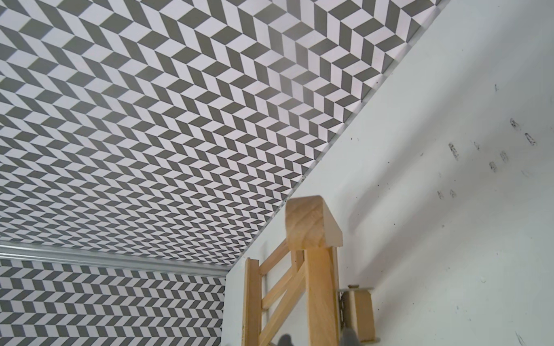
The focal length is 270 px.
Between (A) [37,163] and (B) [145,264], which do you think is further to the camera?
(B) [145,264]

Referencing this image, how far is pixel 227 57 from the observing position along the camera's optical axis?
1.260ft

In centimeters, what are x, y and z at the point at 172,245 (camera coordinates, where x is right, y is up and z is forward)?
(-28.8, -19.3, 77.3)

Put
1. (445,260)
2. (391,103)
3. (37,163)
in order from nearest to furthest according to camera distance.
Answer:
(445,260)
(391,103)
(37,163)

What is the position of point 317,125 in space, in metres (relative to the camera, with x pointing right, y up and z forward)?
(0.072, 0.075, 0.471)

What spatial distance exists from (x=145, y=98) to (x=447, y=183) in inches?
16.26

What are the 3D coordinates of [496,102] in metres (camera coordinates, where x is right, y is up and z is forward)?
(0.190, 0.057, 0.226)

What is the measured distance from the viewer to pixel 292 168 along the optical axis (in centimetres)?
55.2

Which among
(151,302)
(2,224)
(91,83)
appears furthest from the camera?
(151,302)

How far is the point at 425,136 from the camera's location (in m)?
0.285

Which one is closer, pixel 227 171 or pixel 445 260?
pixel 445 260

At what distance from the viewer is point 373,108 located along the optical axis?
37.3 cm

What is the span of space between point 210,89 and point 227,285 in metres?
0.578

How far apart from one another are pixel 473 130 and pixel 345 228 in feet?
0.605

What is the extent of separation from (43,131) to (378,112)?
0.509 m

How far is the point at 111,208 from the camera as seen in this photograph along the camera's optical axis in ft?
2.059

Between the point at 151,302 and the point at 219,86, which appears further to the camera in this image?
the point at 151,302

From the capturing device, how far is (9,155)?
48.4 centimetres

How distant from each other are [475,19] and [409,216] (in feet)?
0.650

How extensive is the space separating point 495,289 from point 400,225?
0.101 meters

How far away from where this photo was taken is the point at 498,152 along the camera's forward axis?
21.3cm

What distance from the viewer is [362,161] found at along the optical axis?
0.366m

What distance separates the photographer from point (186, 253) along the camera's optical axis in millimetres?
807
